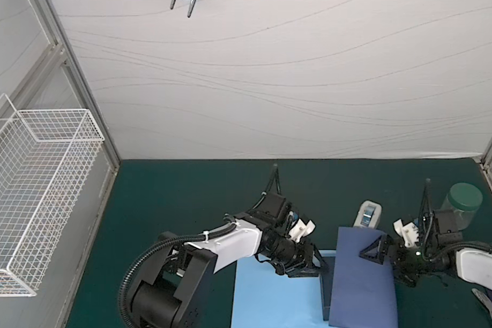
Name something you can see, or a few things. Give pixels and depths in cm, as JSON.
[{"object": "dark navy gift box", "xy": [326, 276], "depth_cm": 91.3}, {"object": "green lid clear jar", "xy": [464, 199], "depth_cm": 100.9}]
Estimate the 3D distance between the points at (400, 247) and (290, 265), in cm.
24.5
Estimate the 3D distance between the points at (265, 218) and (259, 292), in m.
0.231
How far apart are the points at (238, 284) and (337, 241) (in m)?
0.267
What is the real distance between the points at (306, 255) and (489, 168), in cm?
79.6
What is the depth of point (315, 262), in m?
0.906
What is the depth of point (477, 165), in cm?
125.5
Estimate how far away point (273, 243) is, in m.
0.792
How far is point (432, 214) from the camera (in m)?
0.794
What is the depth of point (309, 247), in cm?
85.8
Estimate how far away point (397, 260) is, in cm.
84.8
